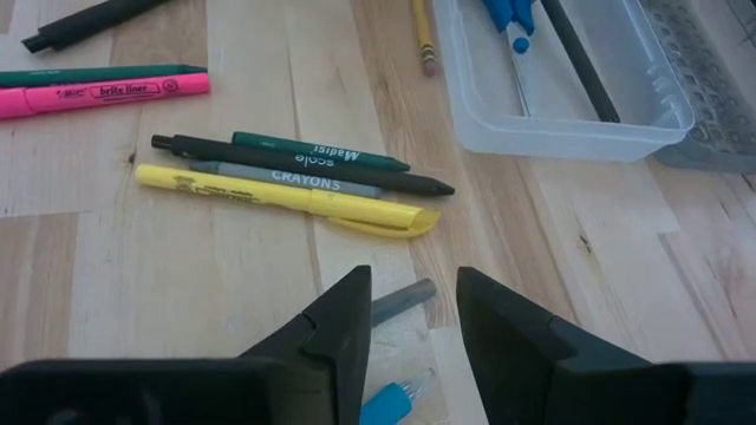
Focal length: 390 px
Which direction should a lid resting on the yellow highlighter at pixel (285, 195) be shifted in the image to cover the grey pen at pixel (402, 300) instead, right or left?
Right.
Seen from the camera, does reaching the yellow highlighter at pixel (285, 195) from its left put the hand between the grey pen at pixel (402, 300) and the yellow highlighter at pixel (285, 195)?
No.
